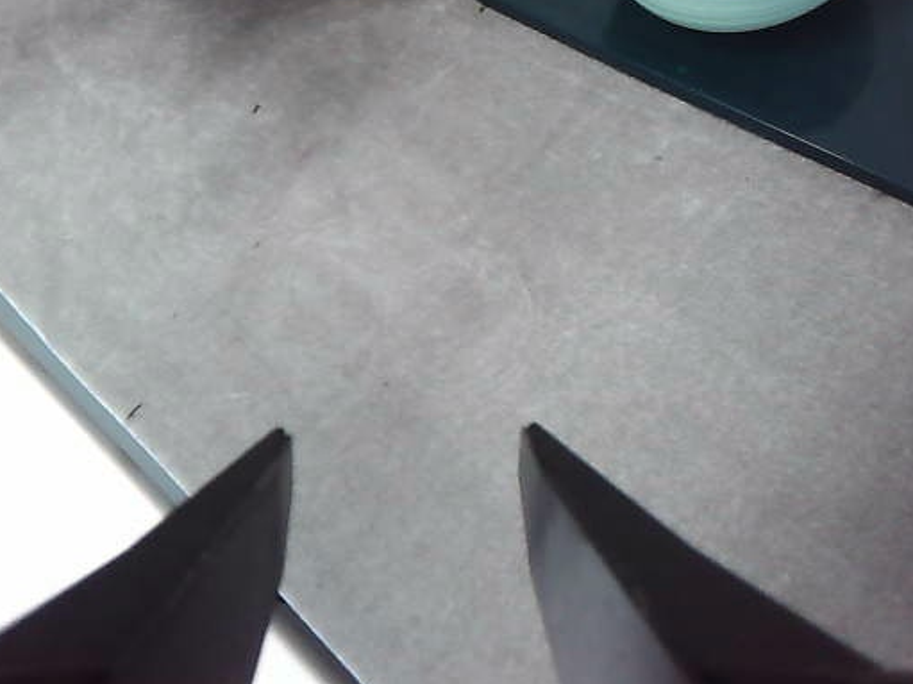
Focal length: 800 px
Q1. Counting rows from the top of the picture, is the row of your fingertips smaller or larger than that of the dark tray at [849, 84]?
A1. larger

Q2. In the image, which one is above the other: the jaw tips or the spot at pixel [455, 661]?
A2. the jaw tips

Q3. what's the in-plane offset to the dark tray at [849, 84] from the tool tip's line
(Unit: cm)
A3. 17.3 centimeters right; 2.2 centimeters up

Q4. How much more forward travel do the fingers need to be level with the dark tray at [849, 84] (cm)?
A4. ~21.2 centimeters

